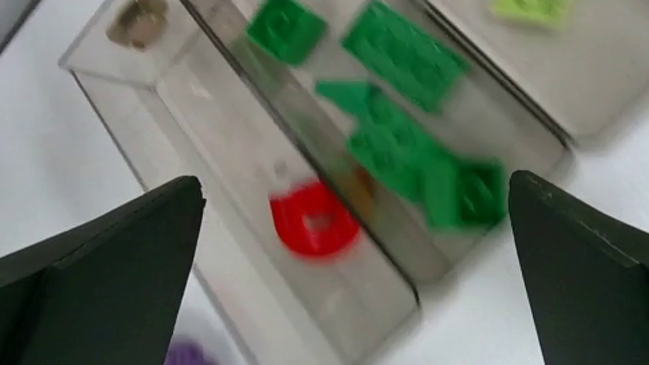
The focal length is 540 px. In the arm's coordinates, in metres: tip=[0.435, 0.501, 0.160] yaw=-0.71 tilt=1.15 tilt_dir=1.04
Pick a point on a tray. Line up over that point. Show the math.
Tray: pixel (179, 112)
Going straight down, the gripper lands at: (440, 205)
Gap right in the image: about -0.175 m
Gap up in the image: about 0.066 m
Image right, in the arm's axes = (cos(yaw), sin(yaw)) = (cos(-0.71), sin(-0.71)) = (0.758, -0.652)
Image up, in the arm's axes = (-sin(yaw), cos(yaw)) = (0.652, 0.758)
Move = gap right * image right + gap up * image up = -0.175 * (0.758, -0.652) + 0.066 * (0.652, 0.758) = (-0.090, 0.164) m
New position = tip + move = (0.435, 0.501) + (-0.090, 0.164) = (0.345, 0.665) m
Length of the move = sqrt((-0.090)^2 + 0.164^2) = 0.187 m
Lined up before moving (within 0.02 m)? 0.187 >= 0.02, so no
